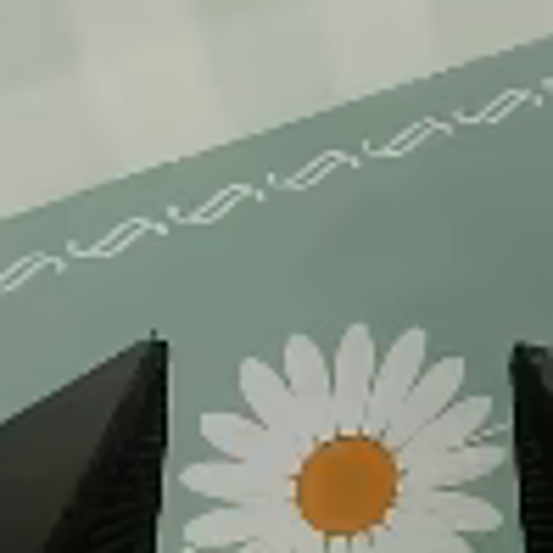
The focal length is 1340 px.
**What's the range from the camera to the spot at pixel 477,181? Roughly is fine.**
47 centimetres.

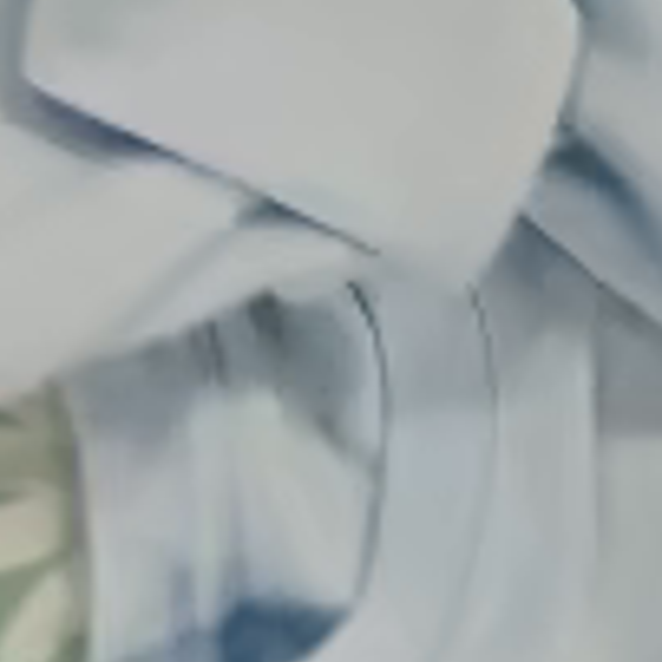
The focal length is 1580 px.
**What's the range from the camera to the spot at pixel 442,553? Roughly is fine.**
35 centimetres.

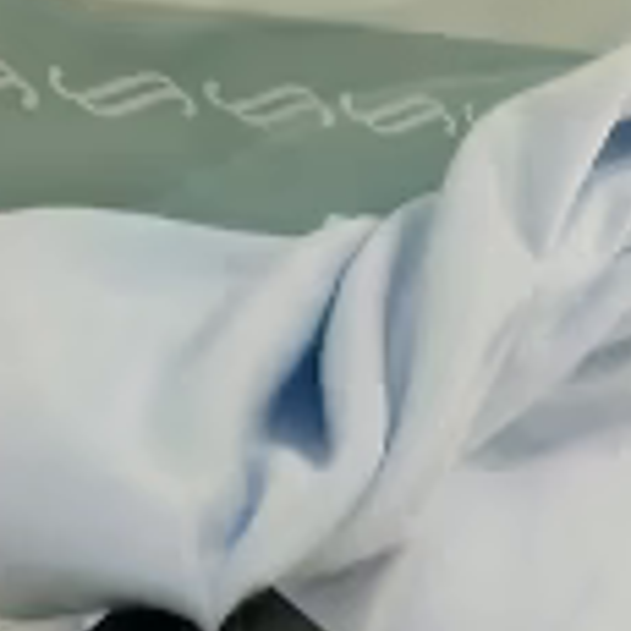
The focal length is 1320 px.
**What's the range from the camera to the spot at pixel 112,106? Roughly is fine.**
26 centimetres.

